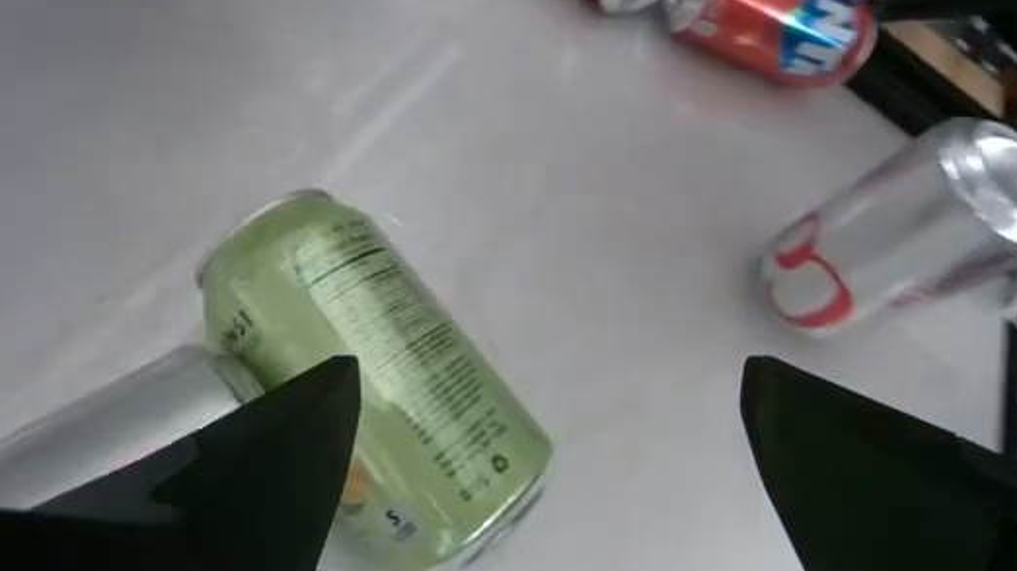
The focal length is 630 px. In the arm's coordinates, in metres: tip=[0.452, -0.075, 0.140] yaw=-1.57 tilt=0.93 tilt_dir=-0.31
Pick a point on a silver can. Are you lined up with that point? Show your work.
Silver can: at (36, 445)
Where the gripper would land, going straight down: (419, 471)
Error right in the picture ≈ -0.092 m
Error up in the picture ≈ 0.000 m
Picture right, in the arm's axes = (cos(yaw), sin(yaw)) = (cos(-1.57), sin(-1.57)) = (0.001, -1.000)
Picture up, in the arm's axes = (-sin(yaw), cos(yaw)) = (1.000, 0.001)
Move = error right * picture right + error up * picture up = -0.092 * (0.001, -1.000) + 0.000 * (1.000, 0.001) = (0.000, 0.092) m
New position = tip + move = (0.452, -0.075) + (0.000, 0.092) = (0.452, 0.017) m
Length of the move = sqrt(0.000^2 + 0.092^2) = 0.092 m
Lined up (within 0.02 m)? 0.092 >= 0.02, so no
